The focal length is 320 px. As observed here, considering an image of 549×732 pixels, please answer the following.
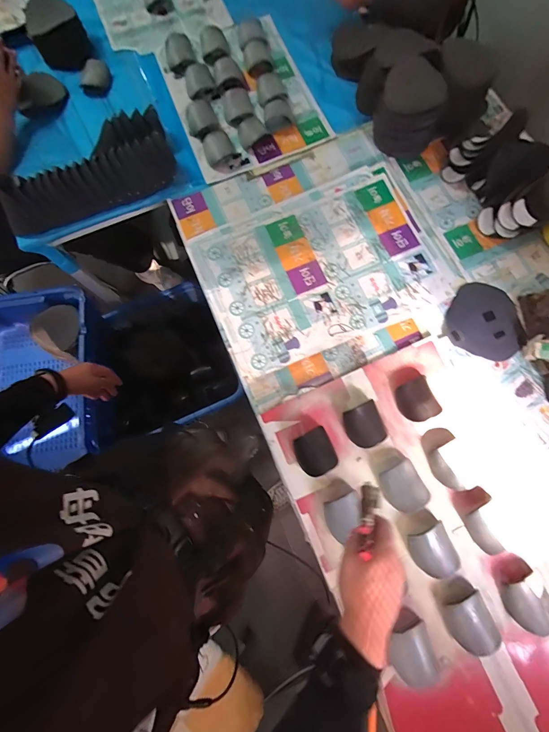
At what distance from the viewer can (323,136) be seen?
0.943m

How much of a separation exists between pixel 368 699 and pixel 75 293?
1176 mm

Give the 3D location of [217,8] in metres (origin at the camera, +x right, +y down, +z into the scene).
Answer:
(-0.198, -1.249, 1.108)

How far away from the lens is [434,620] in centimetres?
63.9

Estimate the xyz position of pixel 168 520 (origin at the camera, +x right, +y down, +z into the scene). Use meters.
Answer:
(-0.134, 0.195, 0.401)

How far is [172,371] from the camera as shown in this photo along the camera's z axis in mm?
1321

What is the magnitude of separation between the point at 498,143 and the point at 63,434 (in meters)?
1.527

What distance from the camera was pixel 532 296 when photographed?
0.785 meters

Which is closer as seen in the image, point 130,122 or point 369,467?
point 369,467

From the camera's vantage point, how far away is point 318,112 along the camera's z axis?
95.3cm

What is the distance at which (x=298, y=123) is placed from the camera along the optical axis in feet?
3.106

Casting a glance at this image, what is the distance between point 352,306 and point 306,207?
31.1 centimetres

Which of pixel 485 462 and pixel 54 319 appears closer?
pixel 485 462

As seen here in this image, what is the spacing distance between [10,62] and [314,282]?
1.111m

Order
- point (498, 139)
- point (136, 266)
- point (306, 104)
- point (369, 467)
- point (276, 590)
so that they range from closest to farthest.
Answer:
point (369, 467) → point (498, 139) → point (306, 104) → point (276, 590) → point (136, 266)

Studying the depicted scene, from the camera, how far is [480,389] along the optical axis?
0.742 m

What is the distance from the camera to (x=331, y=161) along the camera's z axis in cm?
91.1

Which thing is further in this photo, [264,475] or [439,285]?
[264,475]

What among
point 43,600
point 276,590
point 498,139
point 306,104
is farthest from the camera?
point 276,590

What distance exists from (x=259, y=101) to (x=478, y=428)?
1.087 m

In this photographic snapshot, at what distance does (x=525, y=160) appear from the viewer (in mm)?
746

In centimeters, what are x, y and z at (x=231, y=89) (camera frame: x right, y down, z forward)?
(-13.2, -85.0, 97.4)

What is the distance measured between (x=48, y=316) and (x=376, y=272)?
98.6 cm
